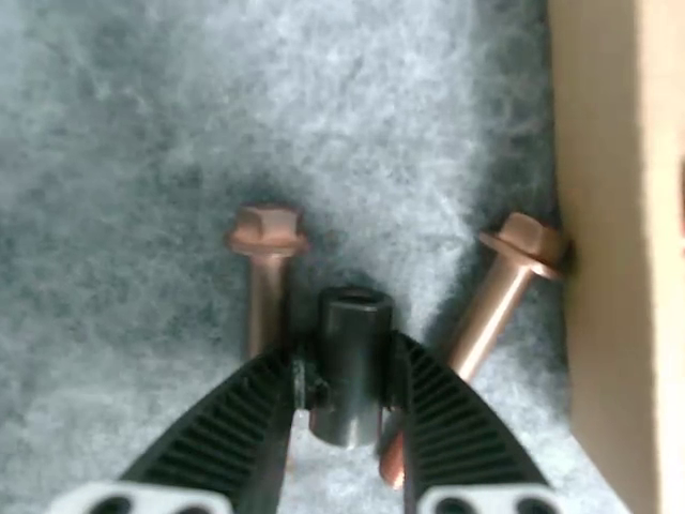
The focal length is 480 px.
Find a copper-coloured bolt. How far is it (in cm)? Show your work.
Position in the image: (268, 235)
Edge pixels: (259, 205), (284, 331)
Span in pixels = √((284 − 259)² + (331 − 205)²) = 128 px
Actual span ≈ 3.0 cm
Distance = focal length × actual span / span in pixels = 480 × 3.0 / 128 = 11.2 cm
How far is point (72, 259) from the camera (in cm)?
11.5
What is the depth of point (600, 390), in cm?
9.7
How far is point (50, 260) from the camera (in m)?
0.115
